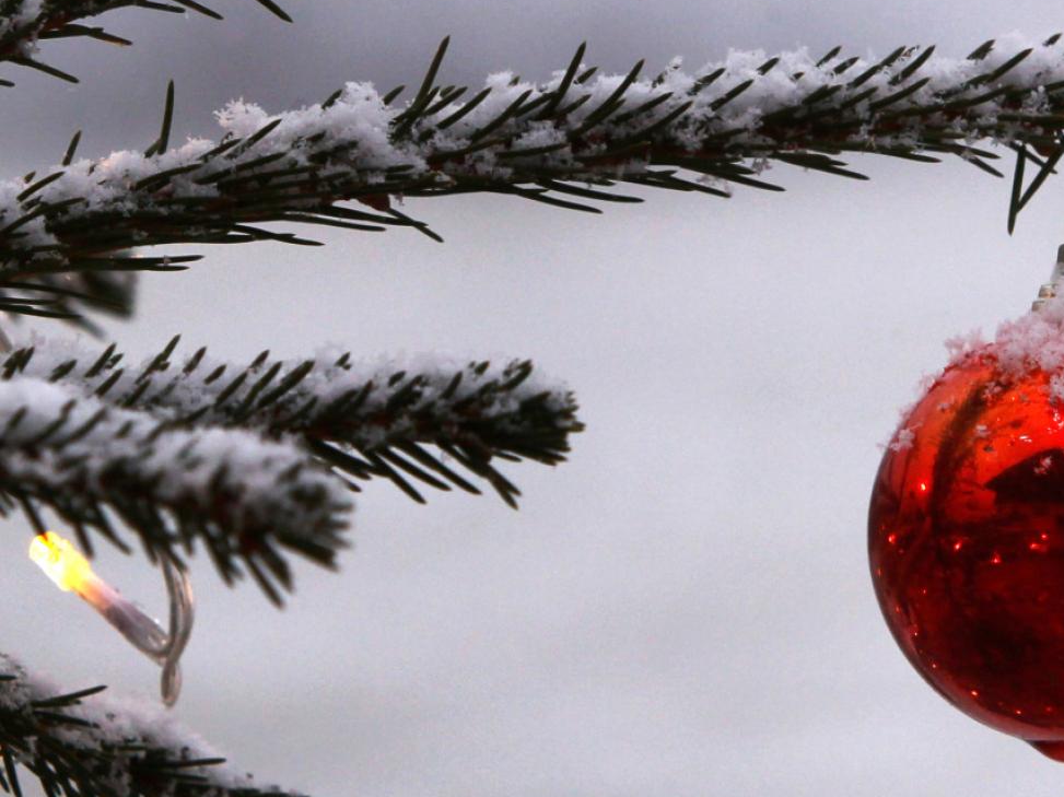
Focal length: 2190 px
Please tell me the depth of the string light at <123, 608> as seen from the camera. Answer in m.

0.342 meters

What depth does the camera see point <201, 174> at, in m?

0.250 meters

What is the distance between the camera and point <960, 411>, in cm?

30.8 centimeters

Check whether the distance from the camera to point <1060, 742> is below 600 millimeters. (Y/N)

Y

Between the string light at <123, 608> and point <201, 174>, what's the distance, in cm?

11.3 centimeters

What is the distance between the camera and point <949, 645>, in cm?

30.5 centimeters

